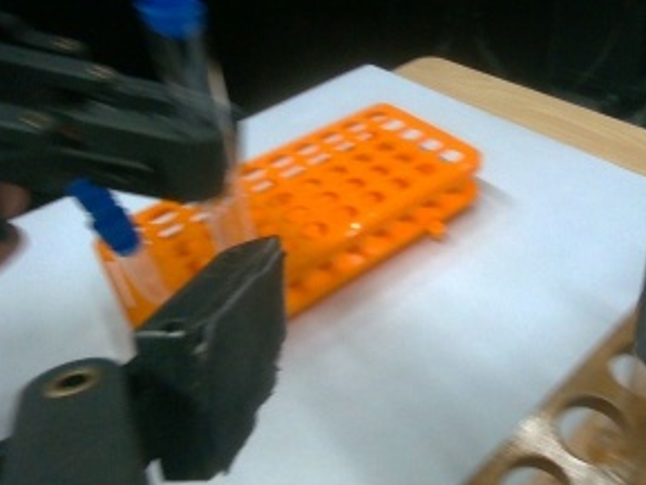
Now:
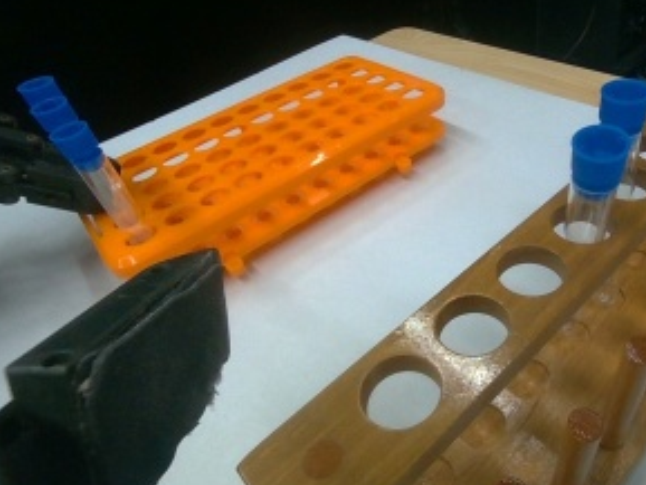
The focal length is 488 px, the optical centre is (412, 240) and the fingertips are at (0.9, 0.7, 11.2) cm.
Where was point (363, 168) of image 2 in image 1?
[395, 232]
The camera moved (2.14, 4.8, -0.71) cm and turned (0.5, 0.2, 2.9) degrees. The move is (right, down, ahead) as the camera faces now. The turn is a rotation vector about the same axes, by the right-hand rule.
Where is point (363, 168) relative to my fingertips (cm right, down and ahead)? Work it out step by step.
In image 1: (395, 232)
Lens distortion: small
With the camera's turn undone = (395, 232) rotated by (-0.5, -0.2, -2.9) degrees = (393, 237)
Shift in y = 237 - 168 = 69 px
Pixels from centre = 237 - 240 = -3 px
Depth = (focal length * move down - pixels from centre * move ahead) / shift = (488 * 4.8 - (-3) * (-0.71)) / 69 = (2342.4 - 2.13) / 69 = 2340.27 / 69 = 33.9 cm
Right of the camera = (x - centre x) * depth / focal length = (363 - 412) * 33.9 / 488 = -3.4 cm
Down from the camera = (y - centre y) * depth / focal length = (168 - 240) * 33.9 / 488 = -5.0 cm
Offset = (right, down, depth) - fingertips = (-3.4, -5.0, 33.9) - (0.9, 0.7, 11.2) = (-4.3, -5.7, 22.7) cm
Is that point where the fingertips would close? no
